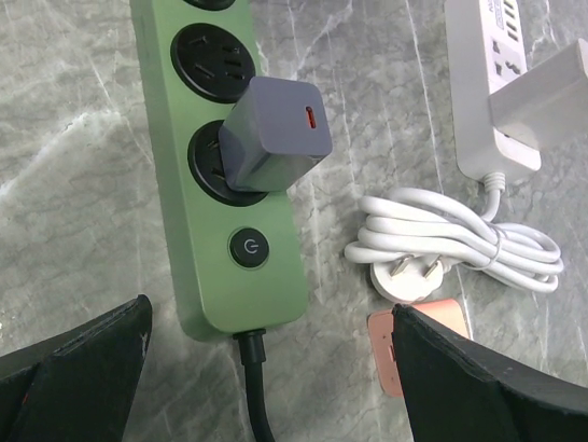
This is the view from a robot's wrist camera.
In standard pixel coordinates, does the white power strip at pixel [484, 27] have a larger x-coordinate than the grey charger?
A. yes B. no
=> A
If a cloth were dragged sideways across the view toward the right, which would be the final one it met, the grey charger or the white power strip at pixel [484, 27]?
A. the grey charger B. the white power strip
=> B
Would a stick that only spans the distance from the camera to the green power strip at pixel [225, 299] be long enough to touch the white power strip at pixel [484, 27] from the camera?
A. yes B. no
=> B
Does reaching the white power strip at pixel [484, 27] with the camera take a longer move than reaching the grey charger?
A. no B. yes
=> B
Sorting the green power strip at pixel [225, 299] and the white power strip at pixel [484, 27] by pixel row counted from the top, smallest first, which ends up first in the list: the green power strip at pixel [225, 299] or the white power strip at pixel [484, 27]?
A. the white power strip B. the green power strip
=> A
